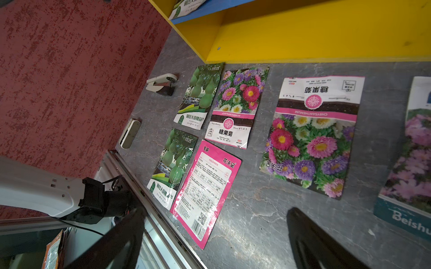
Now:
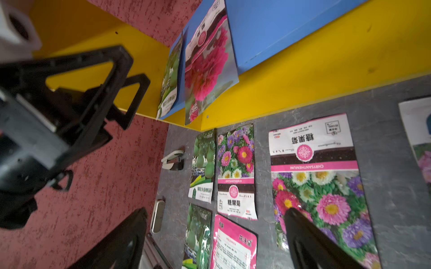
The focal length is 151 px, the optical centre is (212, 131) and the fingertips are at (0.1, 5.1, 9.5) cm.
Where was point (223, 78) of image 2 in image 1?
out of view
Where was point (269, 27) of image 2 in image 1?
out of view
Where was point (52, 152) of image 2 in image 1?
out of view
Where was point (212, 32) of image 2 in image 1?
out of view
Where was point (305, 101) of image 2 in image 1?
[333, 56]
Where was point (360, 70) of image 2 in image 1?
[397, 41]
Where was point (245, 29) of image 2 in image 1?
out of view
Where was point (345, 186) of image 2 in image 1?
[339, 131]
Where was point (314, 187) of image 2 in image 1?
[311, 129]
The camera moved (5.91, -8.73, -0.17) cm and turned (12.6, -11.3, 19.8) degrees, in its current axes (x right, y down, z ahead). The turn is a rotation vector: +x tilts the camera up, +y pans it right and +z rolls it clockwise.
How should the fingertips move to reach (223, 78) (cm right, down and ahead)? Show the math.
Same point in image 1: out of view, so can't triangulate
Depth ≈ 17.7 cm
Right of the camera ≈ 1.3 cm
Down from the camera ≈ -5.8 cm
From the fingertips = (right, down, depth) − fingertips = (1.3, -5.8, 17.7) − (0.1, 5.1, 9.5) = (1.2, -10.9, 8.2) cm
Between the fingers? no
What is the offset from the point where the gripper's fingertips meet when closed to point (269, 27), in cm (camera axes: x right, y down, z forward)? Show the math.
Same point in image 1: out of view, so can't triangulate
Depth ≈ 14.1 cm
Right of the camera ≈ 5.3 cm
Down from the camera ≈ -9.1 cm
From the fingertips = (right, down, depth) − fingertips = (5.3, -9.1, 14.1) − (0.1, 5.1, 9.5) = (5.2, -14.2, 4.6) cm
Between the fingers? no
